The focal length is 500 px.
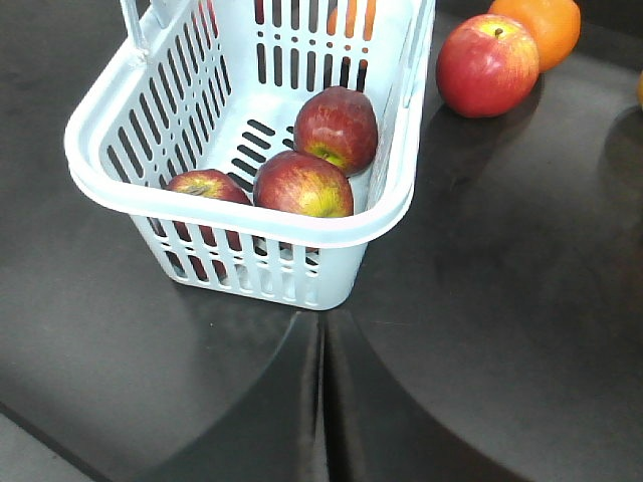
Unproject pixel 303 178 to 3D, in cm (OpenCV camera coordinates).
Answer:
(-1.8, -3.8, 37.2)

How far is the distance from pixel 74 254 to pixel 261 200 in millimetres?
166

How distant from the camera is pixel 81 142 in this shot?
0.284 m

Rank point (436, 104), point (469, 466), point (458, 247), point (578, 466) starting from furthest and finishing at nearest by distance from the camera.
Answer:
point (436, 104), point (458, 247), point (578, 466), point (469, 466)

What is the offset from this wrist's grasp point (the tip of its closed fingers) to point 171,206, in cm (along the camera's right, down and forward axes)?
(-8.3, -4.2, 14.5)

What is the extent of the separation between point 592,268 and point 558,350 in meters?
0.091

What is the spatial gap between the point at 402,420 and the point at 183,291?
351 mm

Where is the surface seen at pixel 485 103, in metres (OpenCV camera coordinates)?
(0.155, -0.122, 0.491)

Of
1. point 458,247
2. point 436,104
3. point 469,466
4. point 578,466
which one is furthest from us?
point 436,104

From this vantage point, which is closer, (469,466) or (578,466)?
(469,466)

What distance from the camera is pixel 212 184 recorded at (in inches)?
13.93

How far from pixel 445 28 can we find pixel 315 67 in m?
0.214

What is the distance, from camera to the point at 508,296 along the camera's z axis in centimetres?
41.3

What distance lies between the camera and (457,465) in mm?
62

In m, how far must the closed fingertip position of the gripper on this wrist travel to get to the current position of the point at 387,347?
0.272

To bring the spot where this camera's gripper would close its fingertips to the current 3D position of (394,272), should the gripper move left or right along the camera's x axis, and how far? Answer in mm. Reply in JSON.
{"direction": "right", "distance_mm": 56}

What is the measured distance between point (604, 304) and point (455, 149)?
196 millimetres

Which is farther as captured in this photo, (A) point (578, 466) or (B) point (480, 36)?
(B) point (480, 36)

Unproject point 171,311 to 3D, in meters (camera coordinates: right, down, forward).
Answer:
(-0.122, 0.065, 0.390)

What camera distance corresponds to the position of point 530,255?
0.437 metres

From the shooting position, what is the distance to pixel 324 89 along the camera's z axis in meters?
0.466

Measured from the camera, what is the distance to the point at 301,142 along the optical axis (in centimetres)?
44.5

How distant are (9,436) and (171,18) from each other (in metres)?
0.298

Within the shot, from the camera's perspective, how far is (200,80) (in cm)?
43.3

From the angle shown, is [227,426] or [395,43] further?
[395,43]

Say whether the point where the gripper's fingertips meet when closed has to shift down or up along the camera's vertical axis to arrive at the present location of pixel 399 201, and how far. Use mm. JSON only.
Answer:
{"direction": "up", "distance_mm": 45}

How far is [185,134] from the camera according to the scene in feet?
1.393
